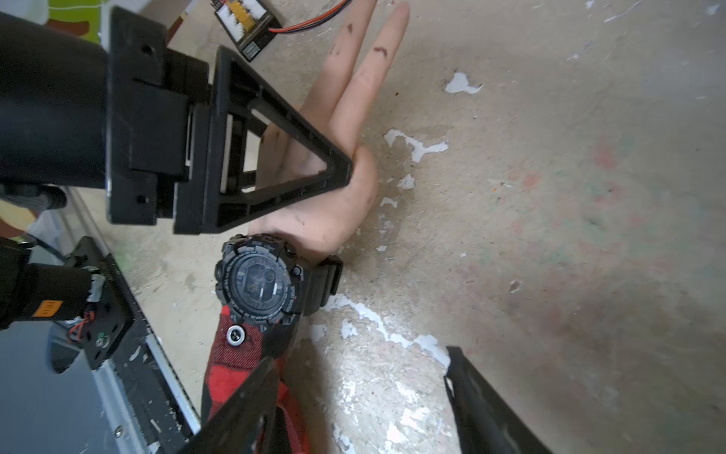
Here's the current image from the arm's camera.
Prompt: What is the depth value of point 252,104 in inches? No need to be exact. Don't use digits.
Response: four inches

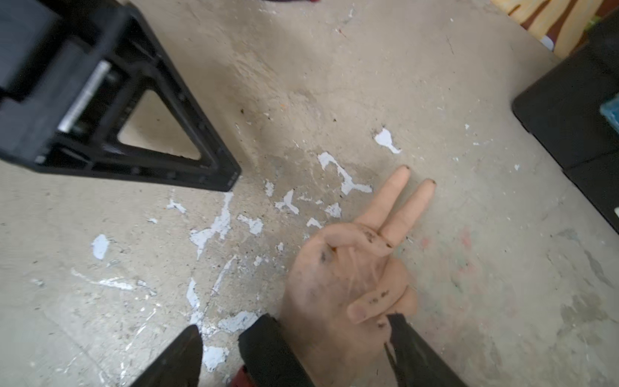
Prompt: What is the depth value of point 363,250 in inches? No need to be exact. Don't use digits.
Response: seven inches

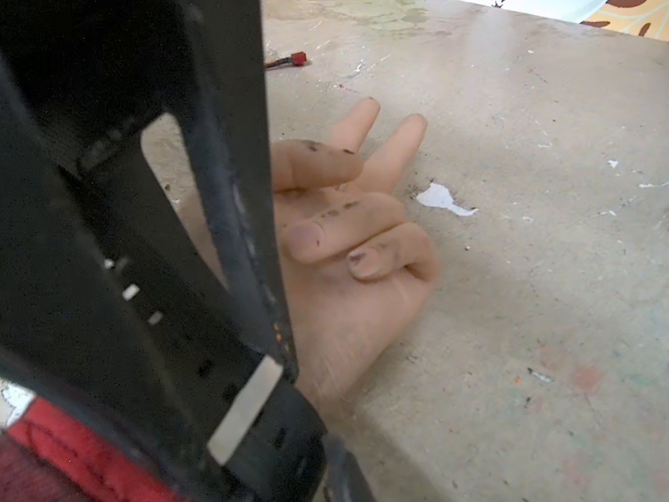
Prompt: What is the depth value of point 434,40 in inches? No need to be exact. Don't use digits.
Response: sixteen inches

